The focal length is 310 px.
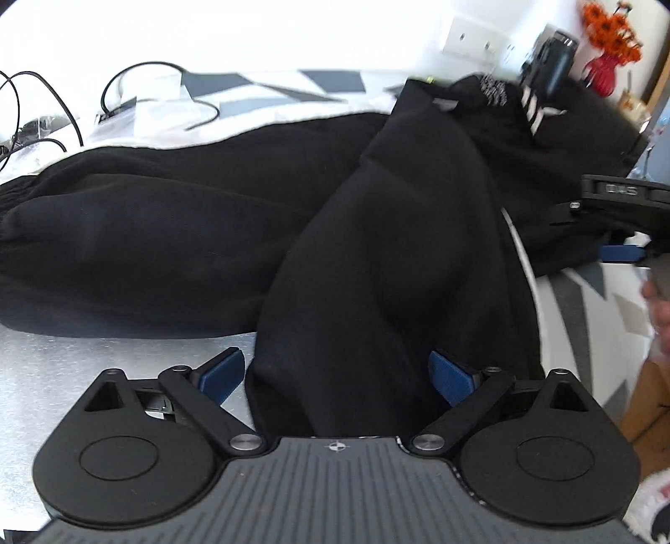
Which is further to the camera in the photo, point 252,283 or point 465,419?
point 252,283

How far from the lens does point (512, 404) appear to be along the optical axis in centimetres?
8.1

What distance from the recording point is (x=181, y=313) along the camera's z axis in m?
0.16

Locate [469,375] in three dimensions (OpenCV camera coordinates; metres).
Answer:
(0.046, 0.034, 0.098)

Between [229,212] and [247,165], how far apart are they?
57 millimetres

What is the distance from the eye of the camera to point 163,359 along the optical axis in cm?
14.1

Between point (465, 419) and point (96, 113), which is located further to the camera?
point (96, 113)

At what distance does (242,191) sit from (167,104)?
221 mm

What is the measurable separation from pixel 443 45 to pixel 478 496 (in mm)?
676

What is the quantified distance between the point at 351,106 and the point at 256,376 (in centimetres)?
27.8

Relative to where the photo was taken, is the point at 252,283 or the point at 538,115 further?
the point at 538,115

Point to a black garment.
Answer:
(176, 234)

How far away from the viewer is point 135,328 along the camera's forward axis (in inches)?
5.72

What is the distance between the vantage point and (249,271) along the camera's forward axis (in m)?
0.18

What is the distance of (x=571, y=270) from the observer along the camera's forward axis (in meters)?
0.24

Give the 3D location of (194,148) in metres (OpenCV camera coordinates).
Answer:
(-0.118, -0.107, 0.224)

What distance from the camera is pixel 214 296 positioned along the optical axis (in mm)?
166

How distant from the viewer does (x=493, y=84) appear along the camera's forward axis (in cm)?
32.9
